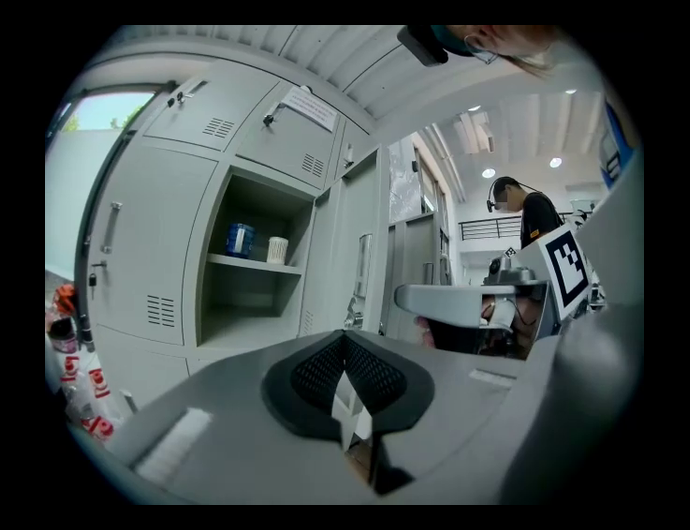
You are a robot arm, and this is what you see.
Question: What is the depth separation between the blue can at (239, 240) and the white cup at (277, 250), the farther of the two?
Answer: 83 mm.

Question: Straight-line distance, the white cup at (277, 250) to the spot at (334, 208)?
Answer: 213 mm.

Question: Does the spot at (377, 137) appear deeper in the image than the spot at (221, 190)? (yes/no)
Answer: Yes.

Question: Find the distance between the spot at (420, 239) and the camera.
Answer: 406 mm.

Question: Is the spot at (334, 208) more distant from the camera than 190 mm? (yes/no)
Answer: Yes.

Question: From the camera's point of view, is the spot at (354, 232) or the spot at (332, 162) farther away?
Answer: The spot at (332, 162).

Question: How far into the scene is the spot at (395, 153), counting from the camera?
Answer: 1629 mm.

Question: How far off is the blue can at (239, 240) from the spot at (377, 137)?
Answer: 1751 mm.

